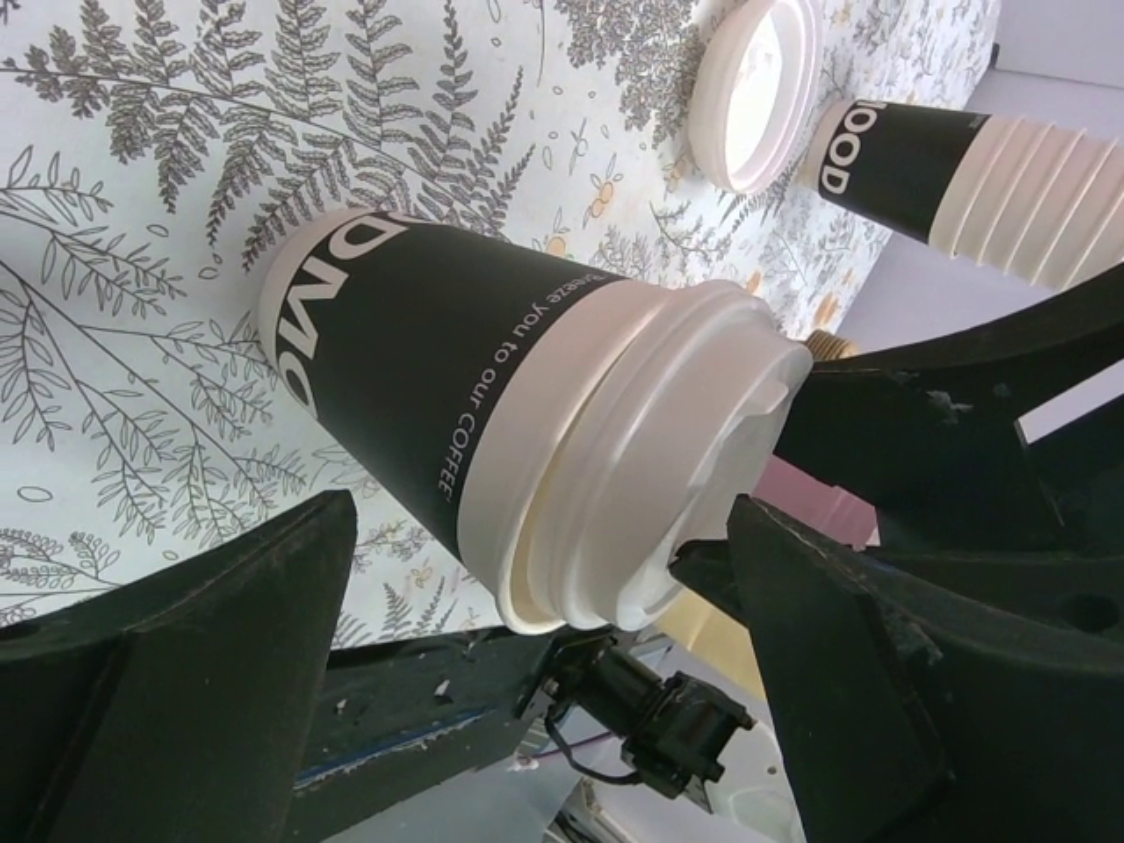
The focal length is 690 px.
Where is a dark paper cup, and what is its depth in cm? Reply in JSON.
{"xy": [884, 158], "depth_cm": 43.1}
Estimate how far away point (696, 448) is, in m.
0.134
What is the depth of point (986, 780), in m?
0.065
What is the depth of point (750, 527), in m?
0.135
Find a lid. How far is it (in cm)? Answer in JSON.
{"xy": [759, 71], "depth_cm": 33.2}
